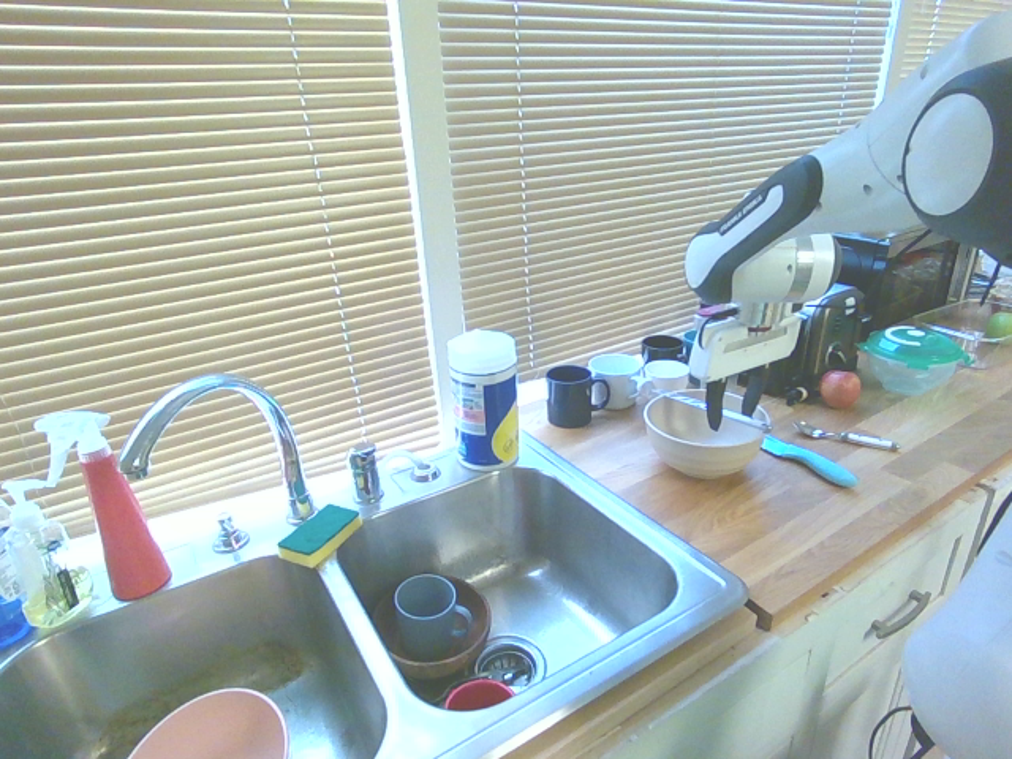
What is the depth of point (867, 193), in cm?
52.6
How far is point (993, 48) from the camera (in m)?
0.409
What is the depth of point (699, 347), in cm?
84.7
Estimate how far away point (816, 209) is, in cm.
56.4
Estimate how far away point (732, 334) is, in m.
0.849
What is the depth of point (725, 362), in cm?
86.3
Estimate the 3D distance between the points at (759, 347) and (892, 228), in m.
0.351
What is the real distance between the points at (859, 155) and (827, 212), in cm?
5.4
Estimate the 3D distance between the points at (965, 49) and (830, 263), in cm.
31.5
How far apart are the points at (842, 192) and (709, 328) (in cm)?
31.2
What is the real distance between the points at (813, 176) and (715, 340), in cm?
30.6
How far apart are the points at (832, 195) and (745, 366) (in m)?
0.376
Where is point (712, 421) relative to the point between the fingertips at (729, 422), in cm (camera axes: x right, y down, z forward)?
-3.9, -0.5, -3.5
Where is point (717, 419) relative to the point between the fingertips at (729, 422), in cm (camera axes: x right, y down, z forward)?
-3.4, -0.8, -4.1
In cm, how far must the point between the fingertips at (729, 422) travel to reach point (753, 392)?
5.9
